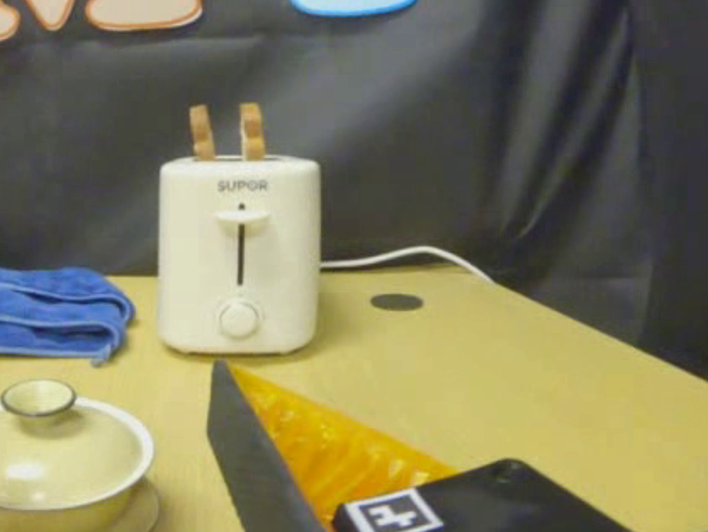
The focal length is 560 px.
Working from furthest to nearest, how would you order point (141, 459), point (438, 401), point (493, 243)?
point (493, 243), point (438, 401), point (141, 459)

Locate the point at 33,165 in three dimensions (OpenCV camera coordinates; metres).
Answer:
(-0.415, -0.144, 0.613)

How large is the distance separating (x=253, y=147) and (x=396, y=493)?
1.415ft

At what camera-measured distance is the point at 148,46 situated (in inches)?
24.19

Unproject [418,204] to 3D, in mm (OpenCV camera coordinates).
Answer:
(86, -85, 719)

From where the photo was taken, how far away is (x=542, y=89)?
2.221ft

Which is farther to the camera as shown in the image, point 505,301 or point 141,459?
point 505,301

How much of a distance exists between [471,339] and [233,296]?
0.225 metres

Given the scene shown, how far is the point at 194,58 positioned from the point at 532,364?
22.09 inches

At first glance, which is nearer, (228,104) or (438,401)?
(438,401)

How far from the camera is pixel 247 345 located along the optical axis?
426mm

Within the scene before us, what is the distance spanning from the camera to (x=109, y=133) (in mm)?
631

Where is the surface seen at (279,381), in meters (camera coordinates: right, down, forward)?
(-0.049, 0.096, 0.400)

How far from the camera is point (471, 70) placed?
2.190ft

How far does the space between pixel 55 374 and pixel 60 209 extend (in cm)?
37.6

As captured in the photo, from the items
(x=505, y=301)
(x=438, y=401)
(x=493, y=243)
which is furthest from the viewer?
(x=493, y=243)

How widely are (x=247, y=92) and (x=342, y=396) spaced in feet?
1.545

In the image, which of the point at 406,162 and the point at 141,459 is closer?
the point at 141,459

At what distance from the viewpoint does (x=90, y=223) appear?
2.159ft

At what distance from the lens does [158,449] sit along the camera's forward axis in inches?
11.21

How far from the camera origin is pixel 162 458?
10.92 inches

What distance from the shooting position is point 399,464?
11.4cm

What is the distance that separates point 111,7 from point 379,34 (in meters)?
0.360
